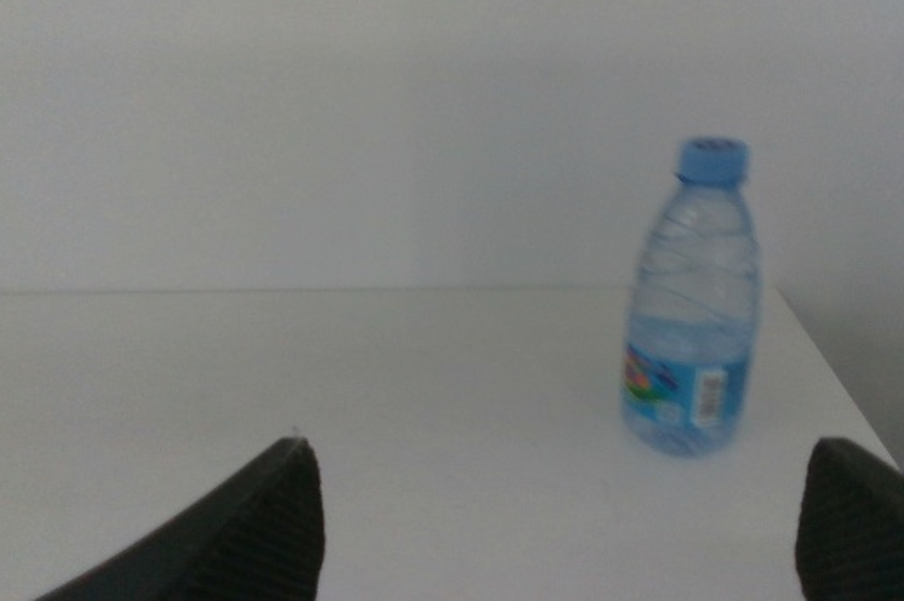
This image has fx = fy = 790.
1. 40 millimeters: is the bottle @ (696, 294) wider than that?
Yes.
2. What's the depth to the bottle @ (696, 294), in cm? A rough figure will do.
It's roughly 37 centimeters from the lens.
